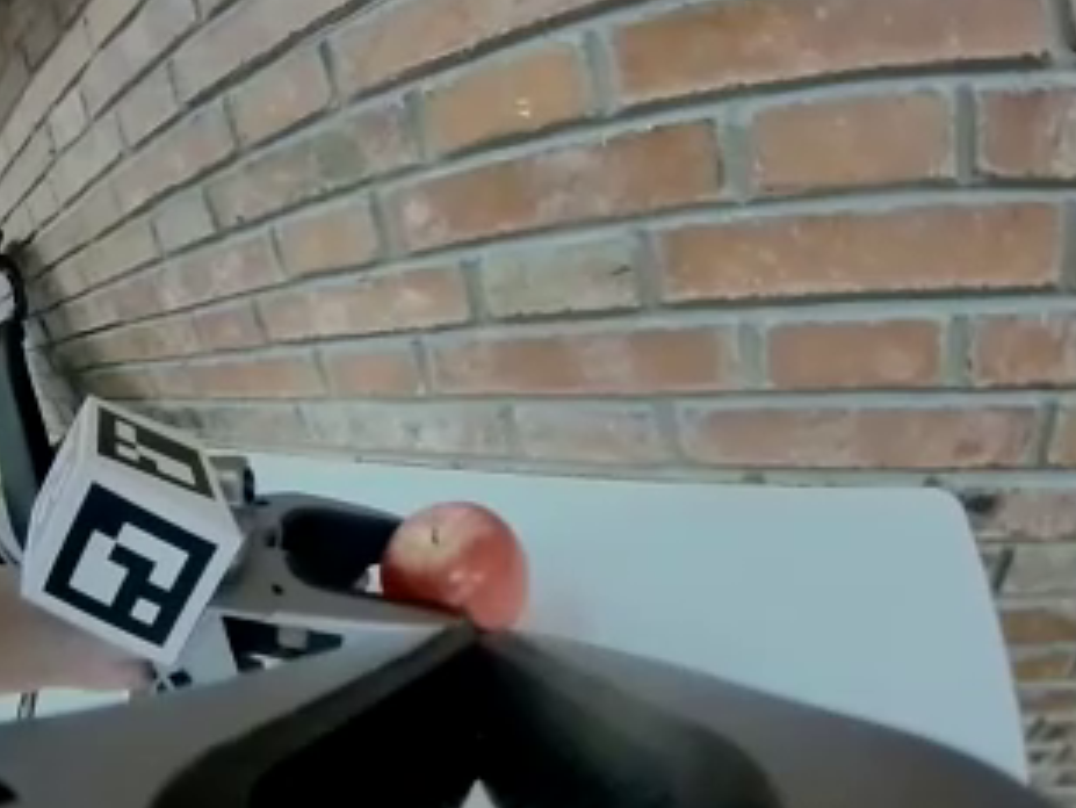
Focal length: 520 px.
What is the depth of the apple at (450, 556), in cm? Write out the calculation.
Physical span ≈ 7.4 cm
Endpoints: (390, 538), (526, 580)
Span in the image = sqrt((526 - 390)^2 + (580 - 538)^2) = 142 px
Depth = focal length * physical span / span in the image = 520 * 7.4 / 142 = 27.1 cm
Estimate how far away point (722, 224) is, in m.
0.274
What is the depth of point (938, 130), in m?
0.203
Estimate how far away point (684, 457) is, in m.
0.354
